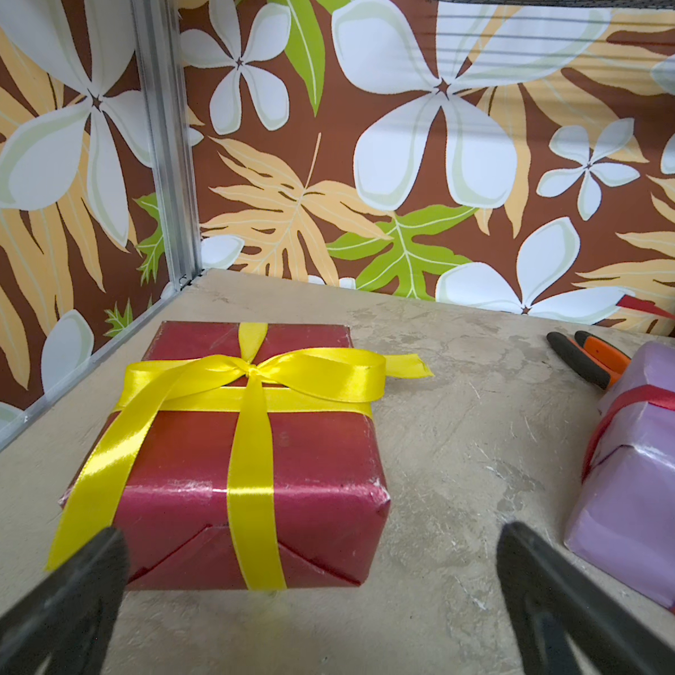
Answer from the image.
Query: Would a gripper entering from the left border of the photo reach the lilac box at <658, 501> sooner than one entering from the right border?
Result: no
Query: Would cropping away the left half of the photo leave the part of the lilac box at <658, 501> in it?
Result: yes
